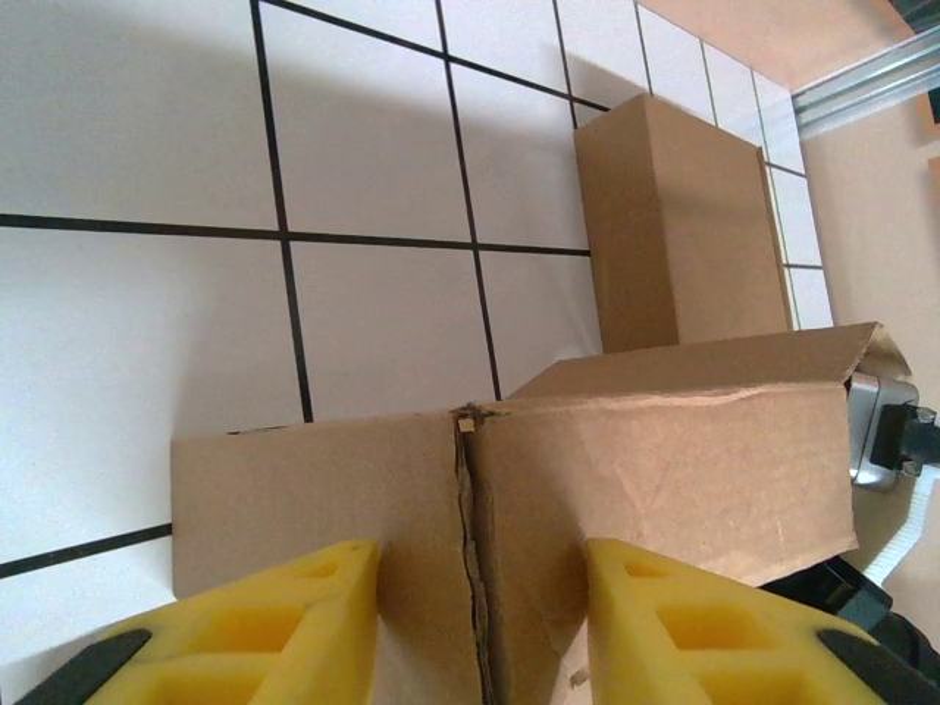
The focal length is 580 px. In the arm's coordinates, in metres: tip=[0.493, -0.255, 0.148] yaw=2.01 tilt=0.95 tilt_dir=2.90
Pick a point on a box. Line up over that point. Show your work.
Box: pixel (686, 263)
Spot straight below the gripper: (476, 567)
Gap right in the image ≈ 0.225 m
Gap up in the image ≈ 0.134 m
Image right, in the arm's axes = (cos(yaw), sin(yaw)) = (cos(2.01), sin(2.01)) = (-0.425, 0.905)
Image up, in the arm's axes = (-sin(yaw), cos(yaw)) = (-0.905, -0.425)
Move = gap right × image right + gap up × image up = 0.225 × (-0.425, 0.905) + 0.134 × (-0.905, -0.425) = (-0.217, 0.147) m
New position = tip + move = (0.493, -0.255) + (-0.217, 0.147) = (0.276, -0.108) m
Length of the move = √((-0.217)² + 0.147²) = 0.262 m
Already lined up (within 0.02 m)? 0.262 ≥ 0.02, so no
